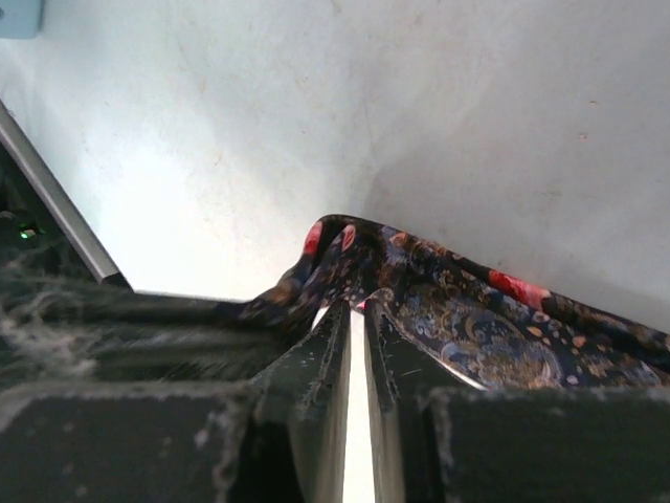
Operator: Range to the point at (578, 287)?
Robot: ~12.5 cm
Operator: Estimate the distance between the camera and the point at (461, 128).
Robot: ~13.3 cm
Operator: So which is further, the point at (415, 377) or the point at (579, 311)?
Robot: The point at (579, 311)
Operator: i need the depth for the point at (535, 366)
Robot: ~12.6 cm
Operator: Which is farther from the spot the photo was taken from, the point at (585, 198) or the point at (218, 203)?
Robot: The point at (218, 203)
